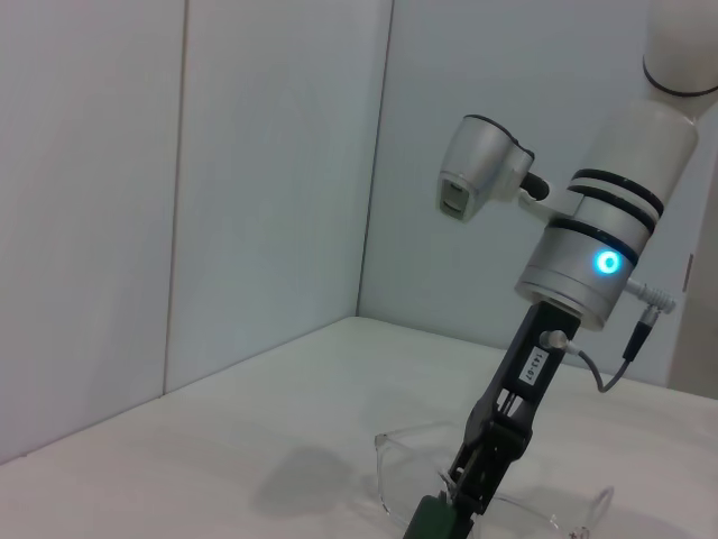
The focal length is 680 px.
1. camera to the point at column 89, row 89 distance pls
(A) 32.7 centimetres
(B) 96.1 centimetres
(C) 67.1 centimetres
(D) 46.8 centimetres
(D)
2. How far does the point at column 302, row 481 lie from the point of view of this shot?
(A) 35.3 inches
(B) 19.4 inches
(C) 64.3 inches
(B)
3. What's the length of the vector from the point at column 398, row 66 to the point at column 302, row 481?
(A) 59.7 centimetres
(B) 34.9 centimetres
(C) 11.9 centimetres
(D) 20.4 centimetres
(A)
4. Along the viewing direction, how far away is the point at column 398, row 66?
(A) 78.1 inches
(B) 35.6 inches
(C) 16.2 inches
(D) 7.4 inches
(B)
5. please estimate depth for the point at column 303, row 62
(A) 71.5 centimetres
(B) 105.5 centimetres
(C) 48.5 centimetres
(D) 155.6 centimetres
(A)
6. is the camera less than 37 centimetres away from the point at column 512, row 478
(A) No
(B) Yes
(A)
